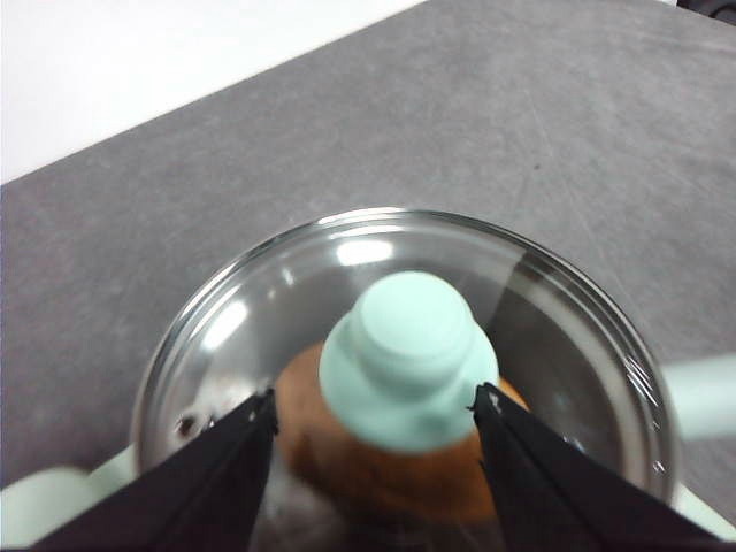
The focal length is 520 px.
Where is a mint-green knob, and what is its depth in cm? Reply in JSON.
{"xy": [403, 358], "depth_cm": 12.3}
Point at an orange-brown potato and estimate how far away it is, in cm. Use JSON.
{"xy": [385, 476], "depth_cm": 14.5}
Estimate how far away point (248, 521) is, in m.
0.104
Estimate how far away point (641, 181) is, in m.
0.436
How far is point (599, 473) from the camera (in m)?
0.081
